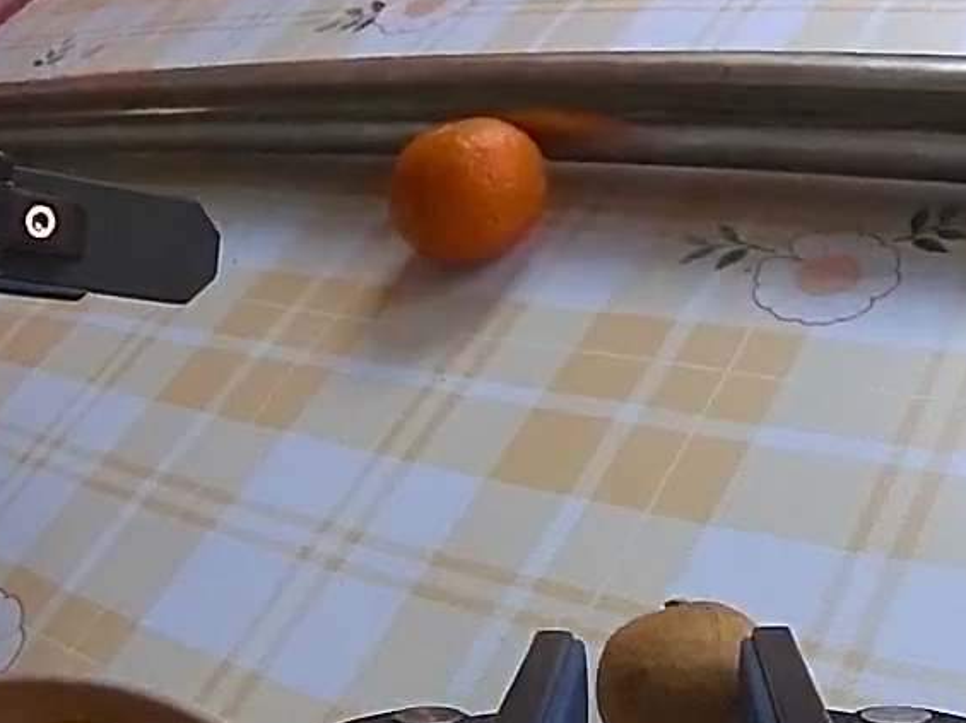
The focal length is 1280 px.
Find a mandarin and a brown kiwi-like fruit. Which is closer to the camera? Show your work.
Mandarin: at (467, 187), depth ≈ 28.5 cm
Brown kiwi-like fruit: at (667, 672), depth ≈ 16.4 cm
Comparison: 16.4 < 28.5
Closer: brown kiwi-like fruit
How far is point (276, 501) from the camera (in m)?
0.259
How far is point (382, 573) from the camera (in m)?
0.235
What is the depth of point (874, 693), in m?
0.188
